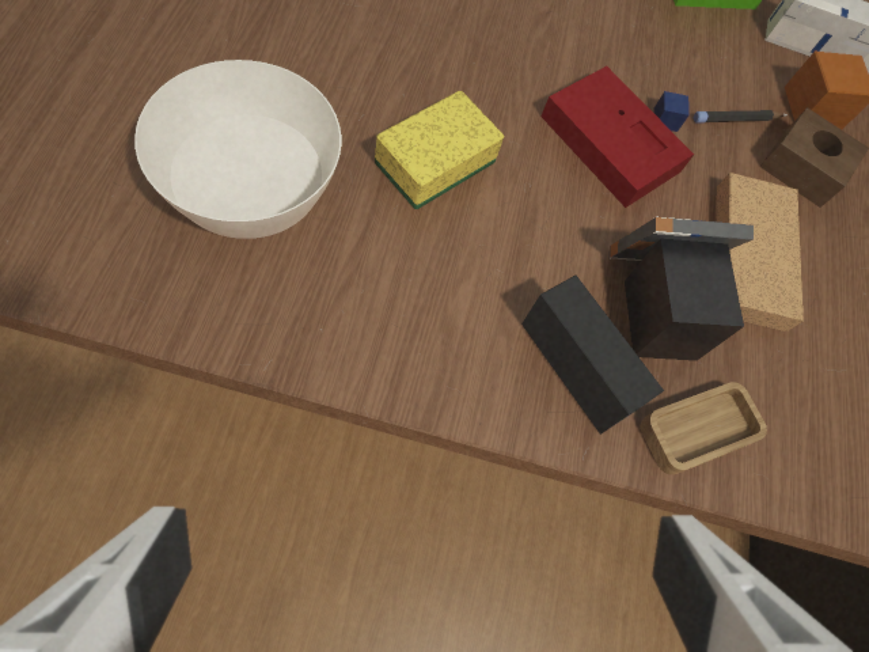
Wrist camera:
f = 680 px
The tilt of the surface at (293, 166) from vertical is 90°.
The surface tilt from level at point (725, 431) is 0°.
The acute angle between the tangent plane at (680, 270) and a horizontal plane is 0°.
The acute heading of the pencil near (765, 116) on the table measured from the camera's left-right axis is 8°.
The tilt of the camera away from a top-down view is 25°.
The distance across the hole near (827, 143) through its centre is 3 cm.
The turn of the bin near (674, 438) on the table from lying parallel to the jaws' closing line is 22°.
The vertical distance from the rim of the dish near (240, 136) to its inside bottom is 4 cm.
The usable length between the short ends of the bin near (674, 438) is 7 cm.
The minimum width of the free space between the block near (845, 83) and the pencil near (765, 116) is 1 cm.
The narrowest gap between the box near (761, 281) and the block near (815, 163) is 2 cm.
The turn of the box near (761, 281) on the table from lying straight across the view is 79°.
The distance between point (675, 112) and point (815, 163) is 12 cm.
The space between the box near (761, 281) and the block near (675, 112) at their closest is 6 cm.
